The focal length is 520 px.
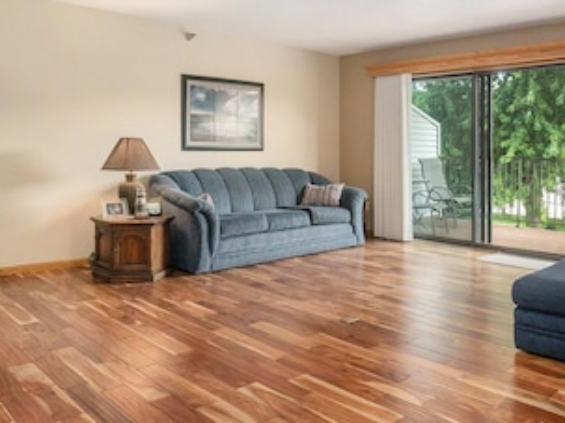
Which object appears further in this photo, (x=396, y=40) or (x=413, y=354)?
(x=396, y=40)

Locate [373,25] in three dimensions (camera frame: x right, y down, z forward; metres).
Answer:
(1.01, -2.05, 5.44)

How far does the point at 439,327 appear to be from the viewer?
11.3 ft

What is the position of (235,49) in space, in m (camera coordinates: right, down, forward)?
(-0.56, -2.03, 6.36)

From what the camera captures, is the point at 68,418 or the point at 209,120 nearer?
the point at 68,418

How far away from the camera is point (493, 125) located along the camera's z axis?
19.2 ft

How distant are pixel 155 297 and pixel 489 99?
421 centimetres

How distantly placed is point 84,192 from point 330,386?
146 inches

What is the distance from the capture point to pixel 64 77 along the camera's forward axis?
5138 millimetres

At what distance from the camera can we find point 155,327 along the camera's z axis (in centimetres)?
363

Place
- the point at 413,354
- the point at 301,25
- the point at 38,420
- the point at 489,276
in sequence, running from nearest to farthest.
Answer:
the point at 38,420, the point at 413,354, the point at 489,276, the point at 301,25

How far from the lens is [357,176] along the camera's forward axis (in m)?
7.39

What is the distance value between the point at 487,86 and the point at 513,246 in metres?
1.89

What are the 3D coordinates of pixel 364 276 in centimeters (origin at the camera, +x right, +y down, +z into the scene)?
(77, 57, 485)

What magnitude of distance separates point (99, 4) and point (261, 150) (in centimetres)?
260

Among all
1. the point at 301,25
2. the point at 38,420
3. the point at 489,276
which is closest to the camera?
the point at 38,420

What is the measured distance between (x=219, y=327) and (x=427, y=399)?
1.54m

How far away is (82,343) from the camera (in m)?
3.35

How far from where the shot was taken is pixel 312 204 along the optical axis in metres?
6.39

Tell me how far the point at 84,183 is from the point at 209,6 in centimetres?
216

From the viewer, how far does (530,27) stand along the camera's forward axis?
5.17 meters

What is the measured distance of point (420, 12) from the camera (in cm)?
482

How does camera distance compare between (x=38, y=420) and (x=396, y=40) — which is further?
(x=396, y=40)
